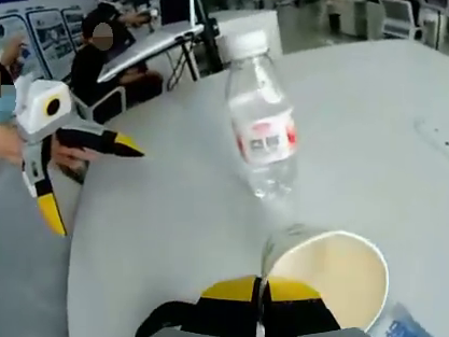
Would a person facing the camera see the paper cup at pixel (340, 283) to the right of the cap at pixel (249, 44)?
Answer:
no
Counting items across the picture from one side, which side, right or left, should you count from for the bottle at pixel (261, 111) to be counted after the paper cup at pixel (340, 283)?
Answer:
right
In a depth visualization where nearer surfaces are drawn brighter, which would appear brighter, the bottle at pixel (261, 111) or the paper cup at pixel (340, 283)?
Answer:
the paper cup
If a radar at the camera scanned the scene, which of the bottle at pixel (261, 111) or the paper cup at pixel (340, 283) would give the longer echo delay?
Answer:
the bottle
